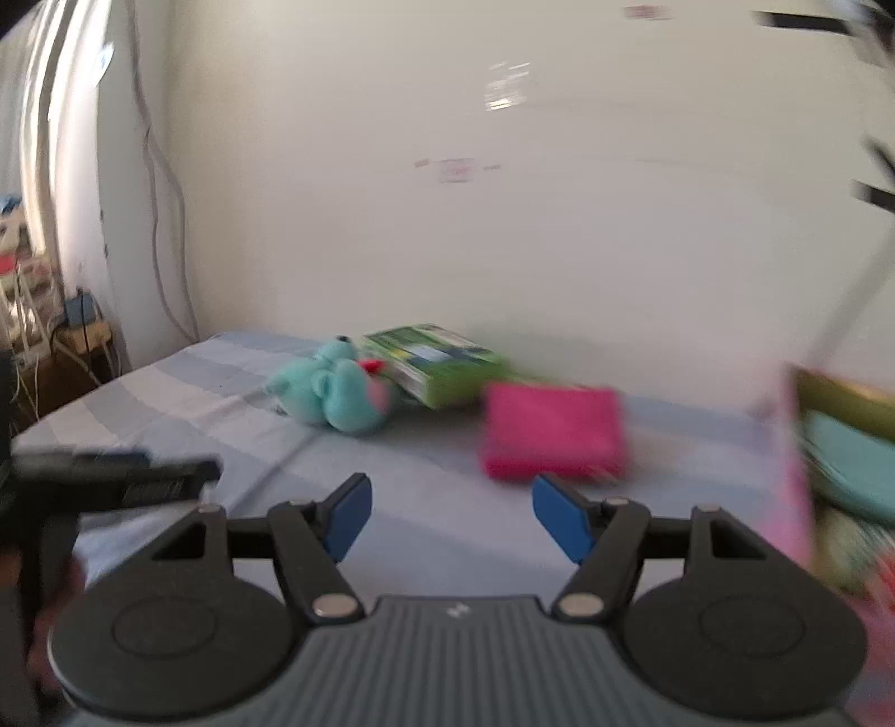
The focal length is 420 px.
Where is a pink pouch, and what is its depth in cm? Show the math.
Position in the image: (551, 439)
Edges: (484, 433), (626, 433)
Span in pixels = 626 - 484 = 142 px
Physical span ~ 9.8 cm
Distance = focal length * physical span / span in pixels = 420 * 9.8 / 142 = 29.0 cm
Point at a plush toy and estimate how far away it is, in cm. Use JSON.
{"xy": [336, 392], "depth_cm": 30.5}
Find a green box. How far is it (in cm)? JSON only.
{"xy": [442, 364], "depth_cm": 32.1}
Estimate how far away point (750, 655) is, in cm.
3.8
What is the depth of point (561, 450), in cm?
26.5
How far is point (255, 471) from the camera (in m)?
0.285
